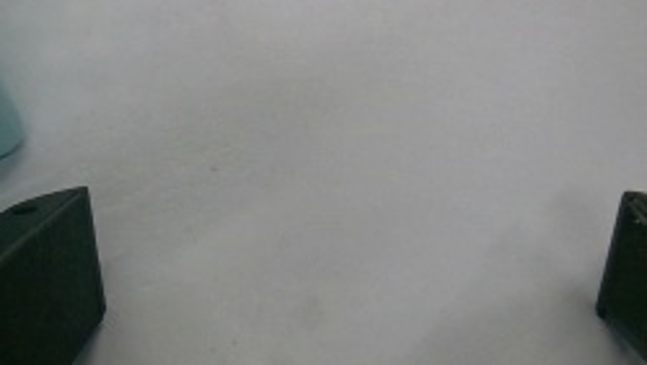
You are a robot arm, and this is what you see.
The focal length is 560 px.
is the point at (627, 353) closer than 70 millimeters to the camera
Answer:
nope
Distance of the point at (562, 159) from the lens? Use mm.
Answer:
119 millimeters
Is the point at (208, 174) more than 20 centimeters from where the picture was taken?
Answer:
nope
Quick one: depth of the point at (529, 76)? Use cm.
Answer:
13.0 centimeters
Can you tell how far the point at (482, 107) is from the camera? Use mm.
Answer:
125 millimeters
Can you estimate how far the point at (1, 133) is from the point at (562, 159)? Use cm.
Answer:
11.4 centimeters
